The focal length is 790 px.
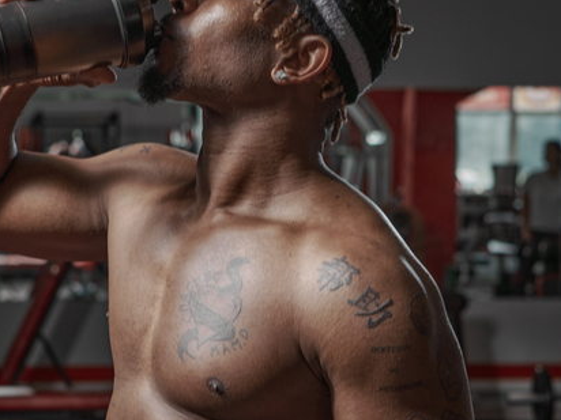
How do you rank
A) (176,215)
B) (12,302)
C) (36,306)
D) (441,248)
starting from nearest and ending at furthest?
(176,215) < (36,306) < (12,302) < (441,248)

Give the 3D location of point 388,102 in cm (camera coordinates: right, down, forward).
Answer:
(72, -71, 523)

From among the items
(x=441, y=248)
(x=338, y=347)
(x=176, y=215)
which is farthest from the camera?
(x=441, y=248)

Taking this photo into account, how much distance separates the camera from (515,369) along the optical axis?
16.8 ft

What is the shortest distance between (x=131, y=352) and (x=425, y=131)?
471 cm

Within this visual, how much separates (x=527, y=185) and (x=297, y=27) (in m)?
4.98

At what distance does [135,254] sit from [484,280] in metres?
5.04

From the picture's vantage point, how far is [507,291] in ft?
17.5

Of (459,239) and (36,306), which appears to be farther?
(459,239)

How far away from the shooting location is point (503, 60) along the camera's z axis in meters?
4.42

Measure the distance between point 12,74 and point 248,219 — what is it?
32 cm

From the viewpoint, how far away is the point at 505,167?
605 cm

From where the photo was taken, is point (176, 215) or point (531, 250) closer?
point (176, 215)

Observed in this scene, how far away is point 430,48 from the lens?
4.38 metres

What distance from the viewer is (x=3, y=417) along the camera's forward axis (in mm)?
3624

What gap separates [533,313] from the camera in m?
5.13

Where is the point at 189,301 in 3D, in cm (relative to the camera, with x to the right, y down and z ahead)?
(-11, 11, 94)

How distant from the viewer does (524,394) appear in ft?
12.9

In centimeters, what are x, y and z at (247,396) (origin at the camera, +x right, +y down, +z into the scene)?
(-4, 21, 88)

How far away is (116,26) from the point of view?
877mm

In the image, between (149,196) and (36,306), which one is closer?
(149,196)

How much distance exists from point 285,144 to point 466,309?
14.3 feet

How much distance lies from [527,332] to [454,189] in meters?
1.25
